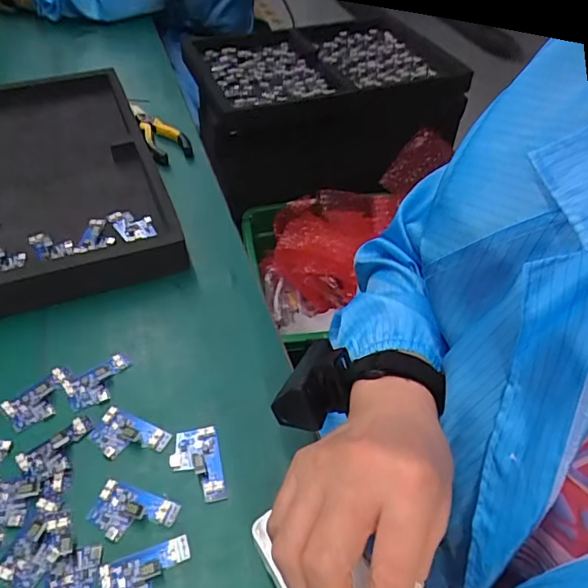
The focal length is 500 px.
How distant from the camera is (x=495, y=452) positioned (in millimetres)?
270

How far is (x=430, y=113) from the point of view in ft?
2.80

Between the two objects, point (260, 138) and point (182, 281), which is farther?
point (260, 138)

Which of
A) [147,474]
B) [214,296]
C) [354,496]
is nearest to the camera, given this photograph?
[354,496]

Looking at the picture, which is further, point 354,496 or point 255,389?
point 255,389

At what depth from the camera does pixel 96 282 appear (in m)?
0.49

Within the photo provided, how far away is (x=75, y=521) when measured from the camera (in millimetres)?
351

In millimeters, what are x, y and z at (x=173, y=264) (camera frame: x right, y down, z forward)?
(-123, -30, 509)

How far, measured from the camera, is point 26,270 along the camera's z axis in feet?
1.51

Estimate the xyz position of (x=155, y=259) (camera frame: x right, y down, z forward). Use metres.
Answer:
(-0.139, -0.035, 0.500)

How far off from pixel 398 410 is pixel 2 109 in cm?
70.8

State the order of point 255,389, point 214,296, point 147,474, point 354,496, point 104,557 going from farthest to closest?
point 214,296 > point 255,389 > point 147,474 > point 104,557 > point 354,496

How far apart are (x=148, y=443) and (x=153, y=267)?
18.6 cm

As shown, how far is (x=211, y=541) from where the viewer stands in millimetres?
348

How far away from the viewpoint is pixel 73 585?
32.5 centimetres

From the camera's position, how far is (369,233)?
0.87 metres

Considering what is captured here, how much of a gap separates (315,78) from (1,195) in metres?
0.53

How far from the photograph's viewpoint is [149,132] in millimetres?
703

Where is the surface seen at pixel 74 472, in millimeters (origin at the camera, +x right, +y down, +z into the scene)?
(-166, 135, 376)

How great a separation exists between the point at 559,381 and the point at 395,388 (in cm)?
9.4

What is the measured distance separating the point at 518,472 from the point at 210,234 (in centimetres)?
61.8

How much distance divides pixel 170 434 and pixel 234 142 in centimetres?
48.8

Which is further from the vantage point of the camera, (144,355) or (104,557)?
(144,355)
